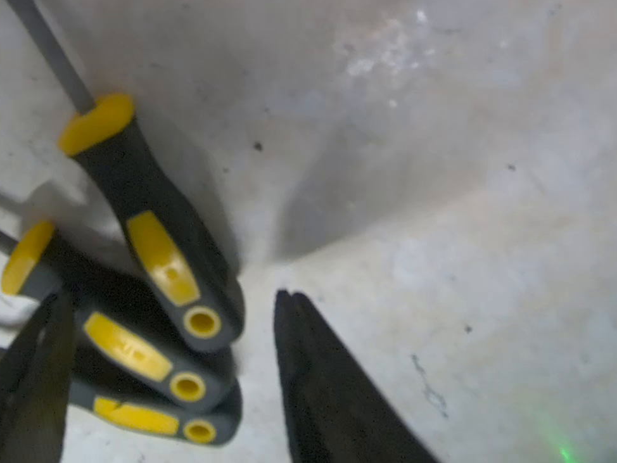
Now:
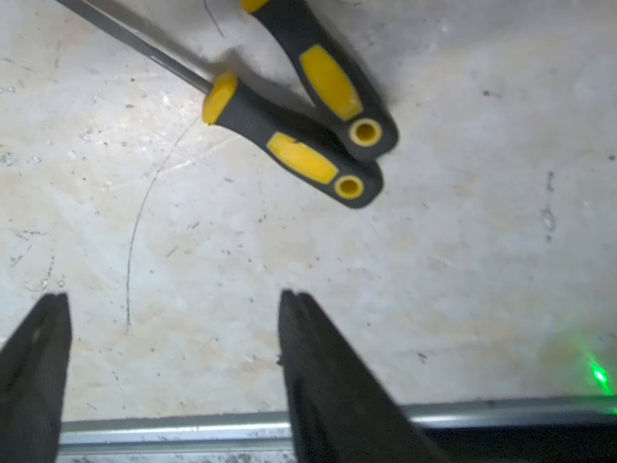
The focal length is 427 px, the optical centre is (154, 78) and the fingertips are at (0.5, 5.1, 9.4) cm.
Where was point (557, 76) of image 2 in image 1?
[370, 269]
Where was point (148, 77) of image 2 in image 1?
out of view
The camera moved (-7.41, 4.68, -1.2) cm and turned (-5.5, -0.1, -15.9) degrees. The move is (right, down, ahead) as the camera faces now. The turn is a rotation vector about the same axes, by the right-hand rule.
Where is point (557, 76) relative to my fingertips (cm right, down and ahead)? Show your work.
Same point in image 1: (370, 269)
Lens distortion: small
With the camera's turn undone = (370, 269) rotated by (5.5, 0.1, 15.9) degrees = (309, 271)
Disparity in x = 309 - 557 = -248 px
Pixels from centre = 309 - 154 = 155 px
Depth = (focal length * move right - pixels from centre * move ahead) / disparity = (427 * (-7.41) - 155 * (-1.2)) / (-248) = (-3164.07 - (-186)) / (-248) = -2978.07 / (-248) = 12.0 cm
Right of the camera = (x - centre x) * depth / focal length = (557 - 154) * 12.0 / 427 = 11.3 cm
Down from the camera = (y - centre y) * depth / focal length = (76 - 78) * 12.0 / 427 = -0.1 cm
Offset = (right, down, depth) - fingertips = (11.3, -0.1, 12.0) - (0.5, 5.1, 9.4) = (10.8, -5.2, 2.6) cm
Between the fingers? no
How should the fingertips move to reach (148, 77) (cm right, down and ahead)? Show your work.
Same point in image 1: out of view, so can't triangulate
Depth by eye ~ 14.5 cm
Right of the camera = (x - centre x) * depth / focal length = (148 - 154) * 14.5 / 427 = -0.2 cm
Down from the camera = (y - centre y) * depth / focal length = (77 - 78) * 14.5 / 427 = 0.0 cm
Offset = (right, down, depth) - fingertips = (-0.2, 0.0, 14.5) - (0.5, 5.1, 9.4) = (-0.7, -5.1, 5.1) cm
Between the fingers? no
